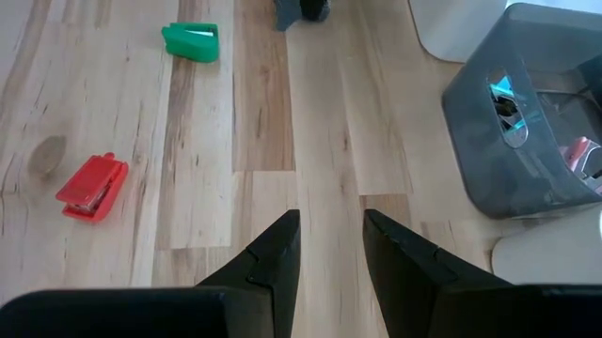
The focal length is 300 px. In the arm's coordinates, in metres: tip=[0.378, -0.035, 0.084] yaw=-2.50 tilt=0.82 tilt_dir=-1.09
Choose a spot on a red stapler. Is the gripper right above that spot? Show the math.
Red stapler: pixel (91, 188)
Going straight down, the gripper lands at: (298, 260)
Gap right in the picture ~ -0.118 m
Gap up in the picture ~ 0.029 m
Picture right, in the arm's axes = (cos(yaw), sin(yaw)) = (cos(-2.50), sin(-2.50)) = (-0.801, -0.598)
Picture up, in the arm's axes = (-sin(yaw), cos(yaw)) = (0.598, -0.801)
Move = gap right * picture right + gap up * picture up = -0.118 * (-0.801, -0.598) + 0.029 * (0.598, -0.801) = (0.112, 0.047) m
New position = tip + move = (0.378, -0.035) + (0.112, 0.047) = (0.490, 0.012) m
Distance to move = sqrt(0.112**2 + 0.047**2) = 0.121 m
Lined up (within 0.02 m)? 0.121 >= 0.02, so no
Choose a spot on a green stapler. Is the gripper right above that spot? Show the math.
Green stapler: pixel (193, 41)
Going straight down, the gripper lands at: (298, 260)
Gap right in the picture ~ -0.084 m
Gap up in the picture ~ 0.145 m
Picture right, in the arm's axes = (cos(yaw), sin(yaw)) = (cos(-2.50), sin(-2.50)) = (-0.801, -0.598)
Picture up, in the arm's axes = (-sin(yaw), cos(yaw)) = (0.598, -0.801)
Move = gap right * picture right + gap up * picture up = -0.084 * (-0.801, -0.598) + 0.145 * (0.598, -0.801) = (0.154, -0.066) m
New position = tip + move = (0.378, -0.035) + (0.154, -0.066) = (0.532, -0.101) m
Distance to move = sqrt(0.154**2 + (-0.066)**2) = 0.168 m
Lined up (within 0.02 m)? 0.168 >= 0.02, so no
